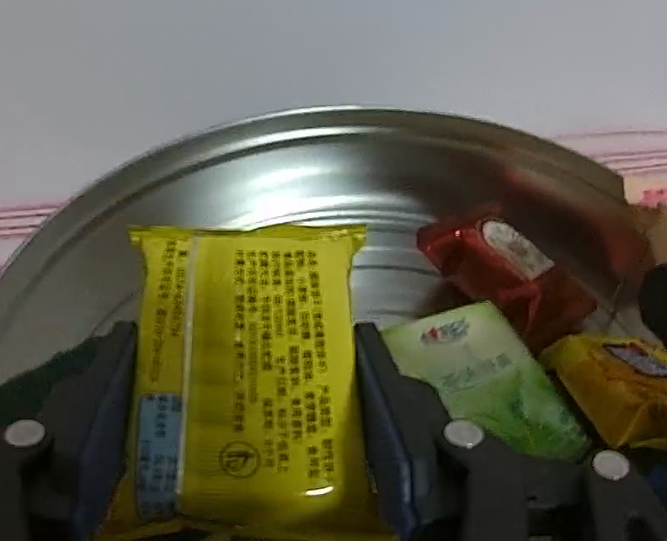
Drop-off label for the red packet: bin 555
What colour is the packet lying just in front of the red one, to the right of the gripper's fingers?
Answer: Light green
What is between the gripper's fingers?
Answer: A yellow packet with printed text is between the gripper's fingers.
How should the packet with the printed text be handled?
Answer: Grip it gently by its sides so the contents don't get crushed and the wrapper doesn't tear.
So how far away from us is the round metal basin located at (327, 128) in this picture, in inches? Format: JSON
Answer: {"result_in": 8.5}
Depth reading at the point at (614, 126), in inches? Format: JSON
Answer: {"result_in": 14.9}
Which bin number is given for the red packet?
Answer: The red packet should go in bin 555.
